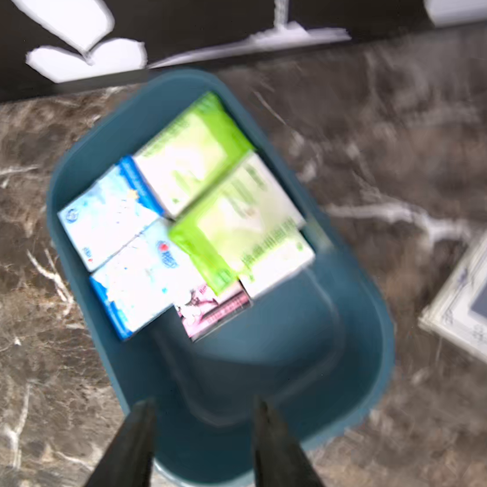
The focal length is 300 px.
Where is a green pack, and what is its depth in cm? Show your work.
Pixel: (243, 219)
Endpoints: (193, 262), (280, 186)
Span in the image = sqrt((280 - 193)^2 + (262 - 186)^2) = 116 px
True span: about 7.2 cm
Depth = focal length * true span / span in the image = 300 * 7.2 / 116 = 18.6 cm
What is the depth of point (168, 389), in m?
0.23
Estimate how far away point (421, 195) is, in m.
0.22
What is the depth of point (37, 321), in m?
0.29
